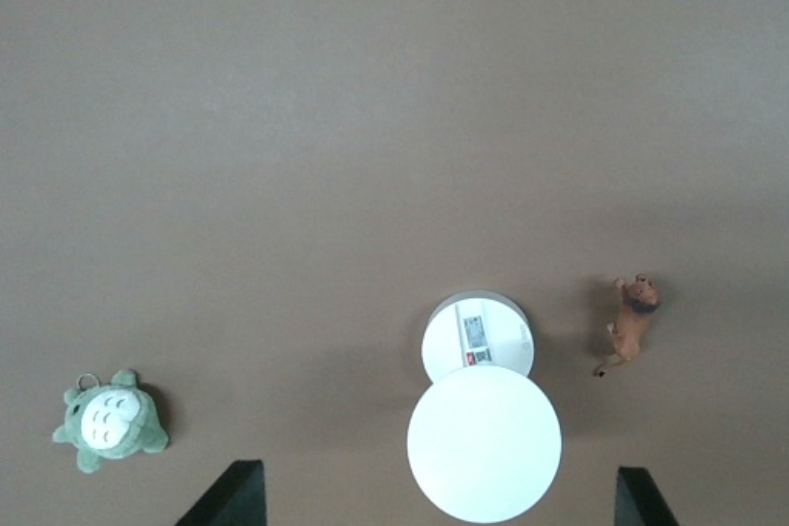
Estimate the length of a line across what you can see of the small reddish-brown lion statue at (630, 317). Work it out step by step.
Actual size ≈ 10.1 cm
Edge pixels: (620, 365), (641, 273)
Size in the image = √((641 − 620)² + (365 − 273)²) = 94 px
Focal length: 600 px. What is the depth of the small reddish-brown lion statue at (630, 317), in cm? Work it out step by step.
Distance from the camera = focal length × actual size ÷ size in the image = 600 × 10.1 ÷ 94 = 64.5 cm
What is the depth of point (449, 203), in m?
0.627
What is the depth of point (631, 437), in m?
0.682
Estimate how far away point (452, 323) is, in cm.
62.2
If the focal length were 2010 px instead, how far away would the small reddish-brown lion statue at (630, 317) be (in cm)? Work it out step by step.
Distance from the camera = focal length × actual size ÷ size in the image = 2010 × 10.1 ÷ 94 = 216.0 cm
